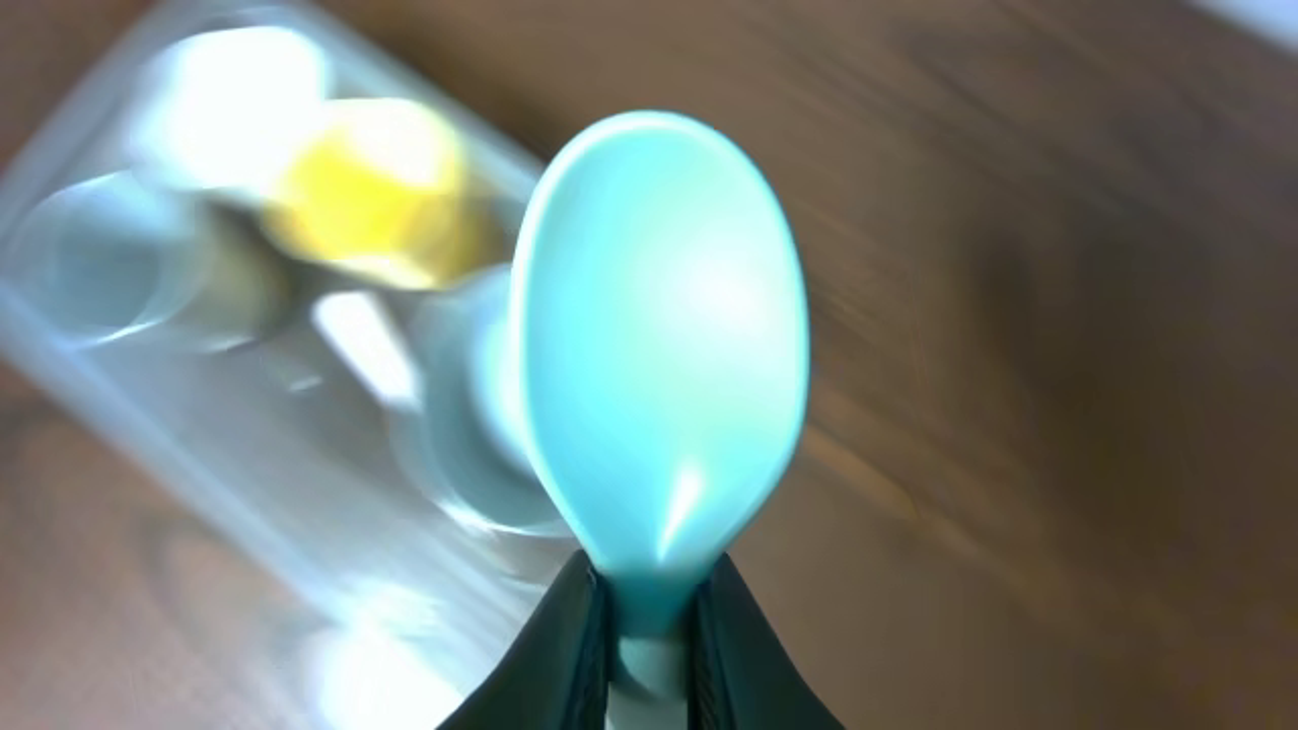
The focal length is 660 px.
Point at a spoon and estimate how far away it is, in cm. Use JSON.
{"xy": [656, 295], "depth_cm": 7.3}
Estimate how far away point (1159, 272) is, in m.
0.346
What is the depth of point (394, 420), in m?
0.360
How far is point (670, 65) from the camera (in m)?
0.382
